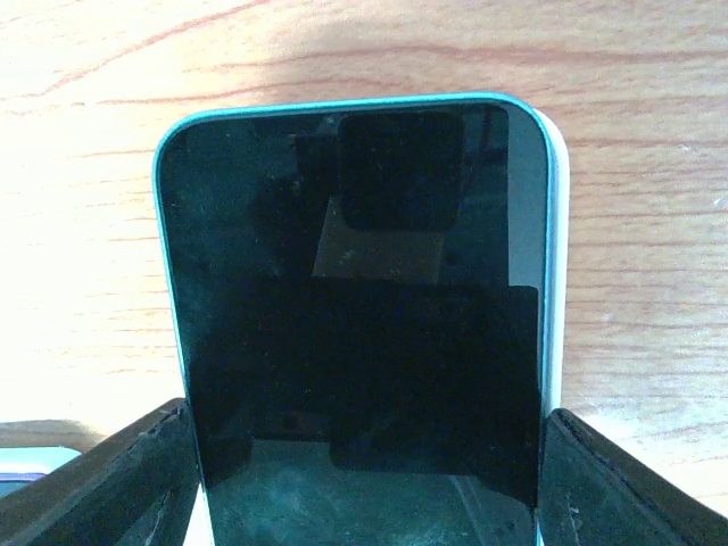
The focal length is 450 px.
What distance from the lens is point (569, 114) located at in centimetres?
9.7

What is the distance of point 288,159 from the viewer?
0.079 meters

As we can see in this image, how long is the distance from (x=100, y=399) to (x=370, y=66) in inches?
4.72

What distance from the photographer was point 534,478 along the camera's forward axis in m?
0.086

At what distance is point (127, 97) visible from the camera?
0.376ft

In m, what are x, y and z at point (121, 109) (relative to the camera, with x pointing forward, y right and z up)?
(0.115, -0.063, 0.042)

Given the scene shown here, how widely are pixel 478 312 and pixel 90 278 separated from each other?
107 millimetres

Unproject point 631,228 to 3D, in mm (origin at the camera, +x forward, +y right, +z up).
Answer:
(98, 60, 10)

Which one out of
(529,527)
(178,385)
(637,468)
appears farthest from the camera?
(178,385)

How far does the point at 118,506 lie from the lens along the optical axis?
0.067 meters

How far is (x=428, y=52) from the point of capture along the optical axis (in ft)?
0.328

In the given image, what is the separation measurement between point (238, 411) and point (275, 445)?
0.010 metres

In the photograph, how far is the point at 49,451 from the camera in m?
0.132

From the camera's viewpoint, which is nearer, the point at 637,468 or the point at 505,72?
the point at 637,468

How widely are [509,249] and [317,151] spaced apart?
0.038 m

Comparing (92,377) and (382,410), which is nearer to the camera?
(382,410)

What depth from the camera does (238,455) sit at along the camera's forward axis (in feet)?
0.297

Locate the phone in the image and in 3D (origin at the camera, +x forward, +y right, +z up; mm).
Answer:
[364,286], at (82, 0, -3)
